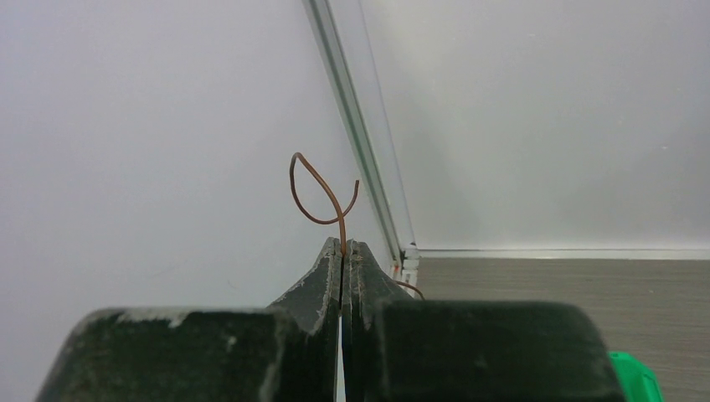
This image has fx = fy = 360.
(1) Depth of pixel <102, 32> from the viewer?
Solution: 240 mm
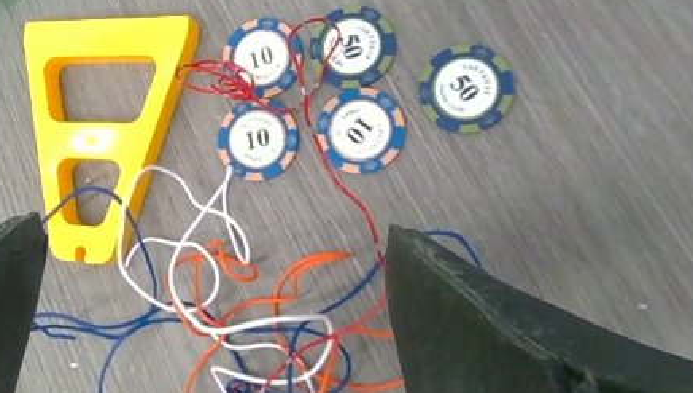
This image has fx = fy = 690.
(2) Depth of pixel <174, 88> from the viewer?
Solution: 331 mm
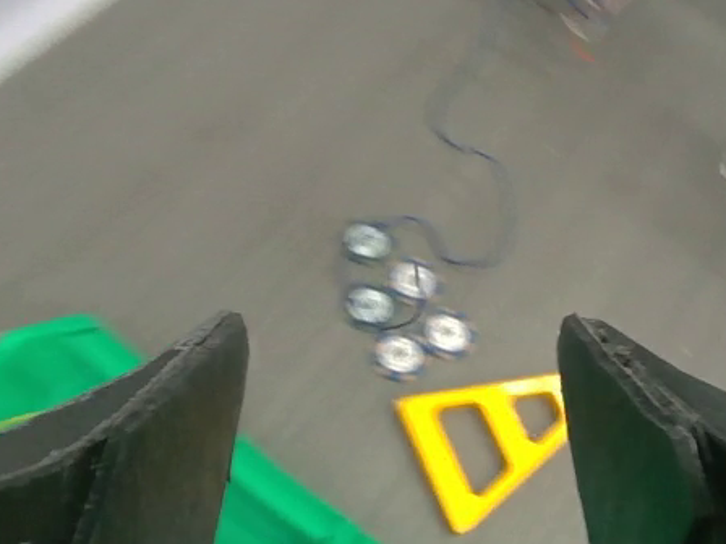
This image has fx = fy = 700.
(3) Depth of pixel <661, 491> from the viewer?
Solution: 87 mm
